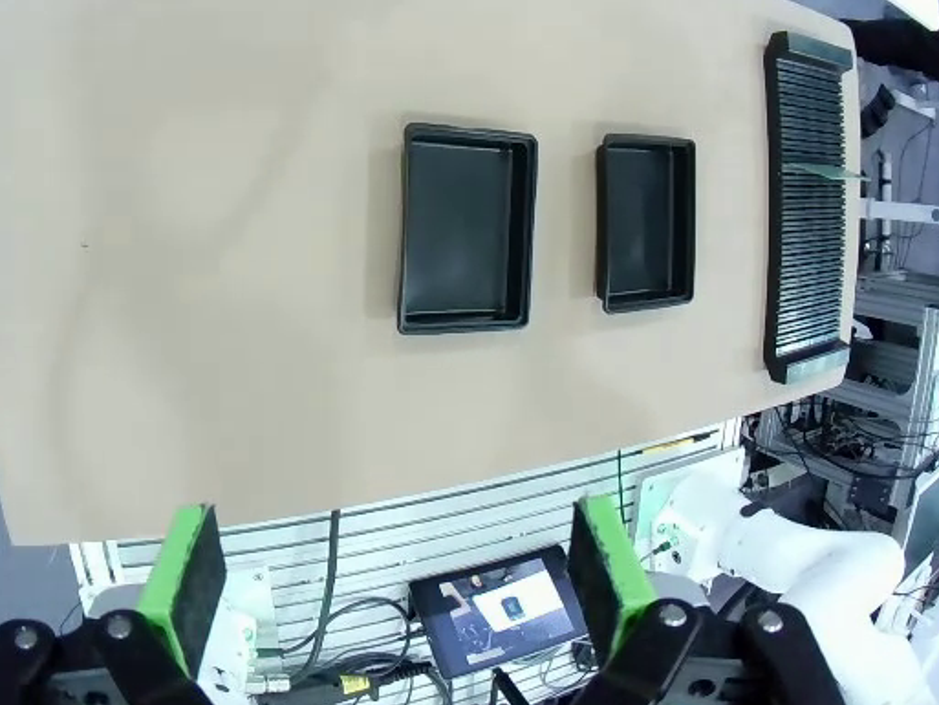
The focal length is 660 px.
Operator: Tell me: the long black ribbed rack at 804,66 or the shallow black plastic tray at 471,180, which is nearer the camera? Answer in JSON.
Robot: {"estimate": "shallow black plastic tray"}
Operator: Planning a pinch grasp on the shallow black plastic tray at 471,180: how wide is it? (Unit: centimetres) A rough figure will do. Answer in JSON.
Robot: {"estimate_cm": 13}
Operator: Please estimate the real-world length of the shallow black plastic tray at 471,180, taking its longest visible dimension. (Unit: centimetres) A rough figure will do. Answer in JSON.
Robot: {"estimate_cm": 19}
